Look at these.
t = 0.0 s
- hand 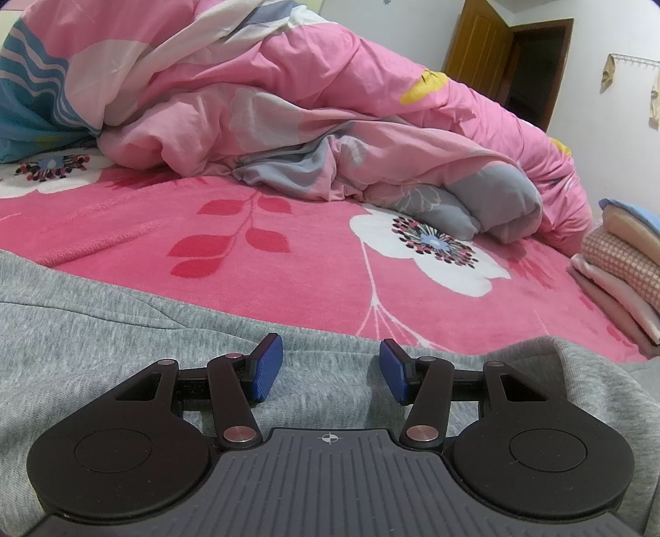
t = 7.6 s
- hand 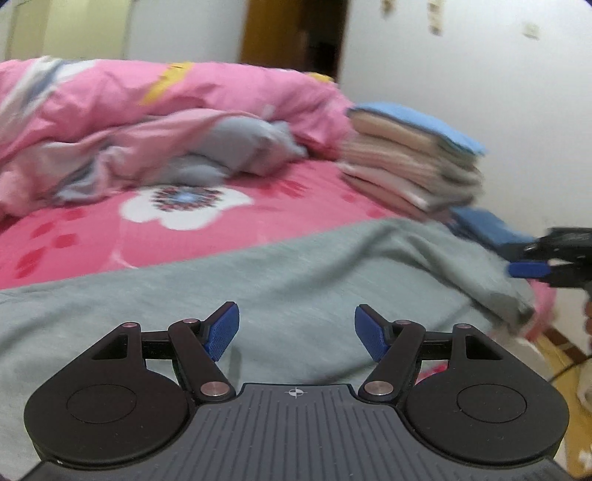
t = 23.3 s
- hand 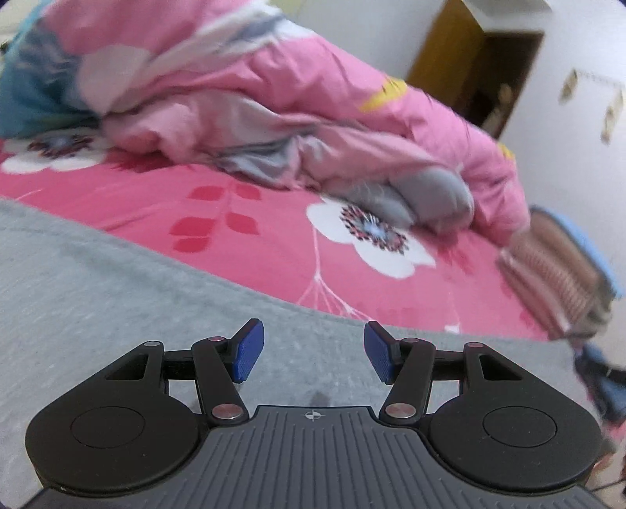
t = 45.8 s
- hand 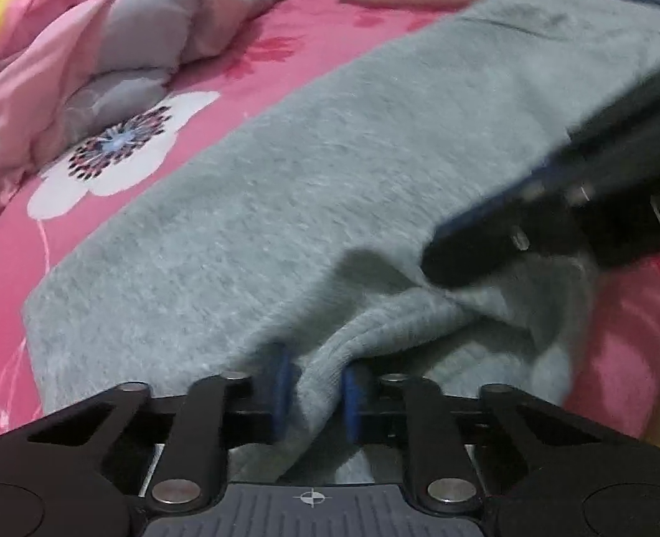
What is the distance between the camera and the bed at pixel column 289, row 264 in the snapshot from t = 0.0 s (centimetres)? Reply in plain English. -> Seen from the camera, the bed at pixel column 289, row 264 in the snapshot from t = 0.0 s lies at a depth of 27cm.
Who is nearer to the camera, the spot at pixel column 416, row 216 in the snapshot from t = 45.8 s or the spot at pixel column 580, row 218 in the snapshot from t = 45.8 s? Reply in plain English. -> Of the spot at pixel column 416, row 216 in the snapshot from t = 45.8 s and the spot at pixel column 580, row 218 in the snapshot from t = 45.8 s, the shallower in depth is the spot at pixel column 580, row 218 in the snapshot from t = 45.8 s.
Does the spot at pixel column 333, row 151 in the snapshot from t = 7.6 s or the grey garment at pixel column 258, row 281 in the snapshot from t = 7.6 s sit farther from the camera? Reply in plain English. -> Between the spot at pixel column 333, row 151 in the snapshot from t = 7.6 s and the grey garment at pixel column 258, row 281 in the snapshot from t = 7.6 s, the greater distance from the camera belongs to the spot at pixel column 333, row 151 in the snapshot from t = 7.6 s.
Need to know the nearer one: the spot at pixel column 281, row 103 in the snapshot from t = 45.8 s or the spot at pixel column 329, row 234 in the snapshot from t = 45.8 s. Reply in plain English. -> When the spot at pixel column 281, row 103 in the snapshot from t = 45.8 s and the spot at pixel column 329, row 234 in the snapshot from t = 45.8 s are compared by distance to the camera, the closer is the spot at pixel column 329, row 234 in the snapshot from t = 45.8 s.
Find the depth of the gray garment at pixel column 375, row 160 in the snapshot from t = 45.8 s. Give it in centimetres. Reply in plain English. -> The distance from the camera to the gray garment at pixel column 375, row 160 in the snapshot from t = 45.8 s is 25cm.
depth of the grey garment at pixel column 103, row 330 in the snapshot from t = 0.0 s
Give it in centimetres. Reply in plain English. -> From where the picture was taken, the grey garment at pixel column 103, row 330 in the snapshot from t = 0.0 s is about 11cm away.
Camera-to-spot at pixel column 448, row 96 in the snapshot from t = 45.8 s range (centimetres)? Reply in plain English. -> The estimated depth of the spot at pixel column 448, row 96 in the snapshot from t = 45.8 s from the camera is 27cm.
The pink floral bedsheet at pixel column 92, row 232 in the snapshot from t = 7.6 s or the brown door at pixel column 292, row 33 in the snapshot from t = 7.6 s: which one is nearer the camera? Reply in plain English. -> For the pink floral bedsheet at pixel column 92, row 232 in the snapshot from t = 7.6 s versus the brown door at pixel column 292, row 33 in the snapshot from t = 7.6 s, closer to the camera is the pink floral bedsheet.
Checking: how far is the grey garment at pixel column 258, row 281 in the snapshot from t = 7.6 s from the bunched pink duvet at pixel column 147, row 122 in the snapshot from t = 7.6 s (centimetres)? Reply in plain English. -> The estimated distance from the bunched pink duvet at pixel column 147, row 122 in the snapshot from t = 7.6 s to the grey garment at pixel column 258, row 281 in the snapshot from t = 7.6 s is 41cm.
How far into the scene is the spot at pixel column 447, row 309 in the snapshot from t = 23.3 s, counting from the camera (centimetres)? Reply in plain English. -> The spot at pixel column 447, row 309 in the snapshot from t = 23.3 s is at a depth of 38cm.
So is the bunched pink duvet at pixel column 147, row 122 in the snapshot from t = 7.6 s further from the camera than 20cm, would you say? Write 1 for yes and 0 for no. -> 1
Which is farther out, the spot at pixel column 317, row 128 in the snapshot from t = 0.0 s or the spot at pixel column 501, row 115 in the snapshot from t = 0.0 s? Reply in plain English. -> Looking at the spot at pixel column 317, row 128 in the snapshot from t = 0.0 s and the spot at pixel column 501, row 115 in the snapshot from t = 0.0 s, the one further back is the spot at pixel column 501, row 115 in the snapshot from t = 0.0 s.
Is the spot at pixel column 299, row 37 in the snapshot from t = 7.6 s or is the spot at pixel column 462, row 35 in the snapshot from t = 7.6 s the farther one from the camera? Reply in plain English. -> Between the spot at pixel column 299, row 37 in the snapshot from t = 7.6 s and the spot at pixel column 462, row 35 in the snapshot from t = 7.6 s, the greater distance from the camera belongs to the spot at pixel column 299, row 37 in the snapshot from t = 7.6 s.
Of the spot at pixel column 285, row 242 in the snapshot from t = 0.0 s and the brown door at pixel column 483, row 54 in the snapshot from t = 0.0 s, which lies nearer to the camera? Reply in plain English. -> Depth-wise, of the spot at pixel column 285, row 242 in the snapshot from t = 0.0 s and the brown door at pixel column 483, row 54 in the snapshot from t = 0.0 s, the nearer is the spot at pixel column 285, row 242 in the snapshot from t = 0.0 s.
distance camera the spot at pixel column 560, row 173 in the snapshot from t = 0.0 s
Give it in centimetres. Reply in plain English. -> The camera depth at the spot at pixel column 560, row 173 in the snapshot from t = 0.0 s is 62cm.
